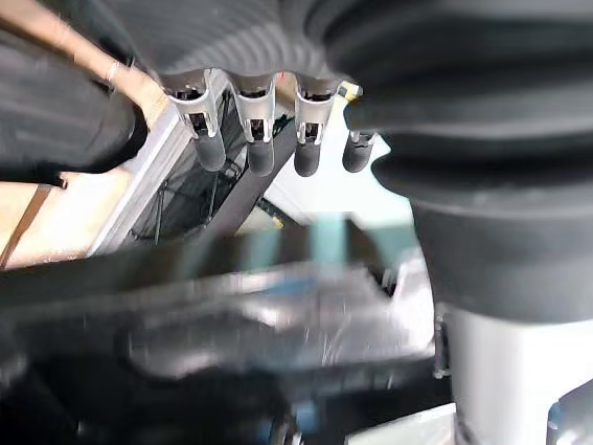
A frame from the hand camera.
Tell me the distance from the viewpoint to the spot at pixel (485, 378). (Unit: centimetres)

The range from the camera to the spot at pixel (485, 378) is 7.3 cm.

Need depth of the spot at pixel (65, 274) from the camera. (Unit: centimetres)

The distance between the lens and the spot at pixel (65, 274) is 11.7 cm.

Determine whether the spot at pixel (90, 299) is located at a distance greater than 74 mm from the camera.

yes

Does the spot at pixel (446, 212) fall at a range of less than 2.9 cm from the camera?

no

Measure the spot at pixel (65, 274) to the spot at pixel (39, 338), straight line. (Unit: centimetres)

The 3D distance between the spot at pixel (65, 274) and the spot at pixel (39, 338) comes to 5.5 cm.

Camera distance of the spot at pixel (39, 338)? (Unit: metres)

The camera is separated from the spot at pixel (39, 338) by 0.145 m.

